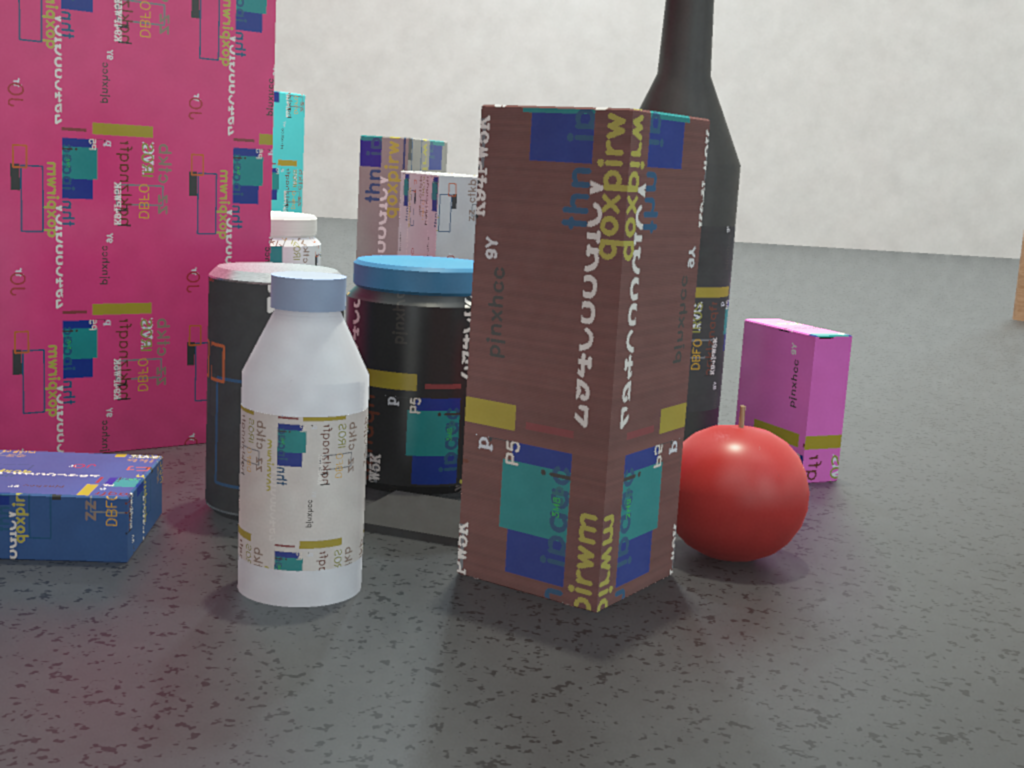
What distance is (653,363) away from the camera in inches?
20.46

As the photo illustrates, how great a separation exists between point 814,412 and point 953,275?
207.2 centimetres

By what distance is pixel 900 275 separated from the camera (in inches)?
100.89

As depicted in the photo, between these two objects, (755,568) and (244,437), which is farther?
(755,568)

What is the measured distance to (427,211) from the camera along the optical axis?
2.630 feet

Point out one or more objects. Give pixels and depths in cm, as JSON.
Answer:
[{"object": "box", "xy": [579, 348], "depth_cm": 50.1}, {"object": "tile", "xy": [415, 517], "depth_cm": 61.7}]

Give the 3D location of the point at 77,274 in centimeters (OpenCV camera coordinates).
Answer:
(-24.3, -6.1, 69.7)

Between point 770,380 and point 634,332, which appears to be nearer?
point 634,332

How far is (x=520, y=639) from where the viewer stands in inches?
18.83

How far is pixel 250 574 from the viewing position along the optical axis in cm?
50.3

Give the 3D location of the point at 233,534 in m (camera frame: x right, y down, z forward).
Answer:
(-0.131, 0.071, 0.587)

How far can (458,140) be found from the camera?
3.498 metres

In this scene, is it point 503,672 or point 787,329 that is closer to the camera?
point 503,672

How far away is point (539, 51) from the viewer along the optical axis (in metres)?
3.449

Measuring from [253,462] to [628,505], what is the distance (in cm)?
15.4

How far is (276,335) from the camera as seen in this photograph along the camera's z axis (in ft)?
1.609

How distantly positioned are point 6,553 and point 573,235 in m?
0.276

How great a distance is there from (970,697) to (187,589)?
306 millimetres
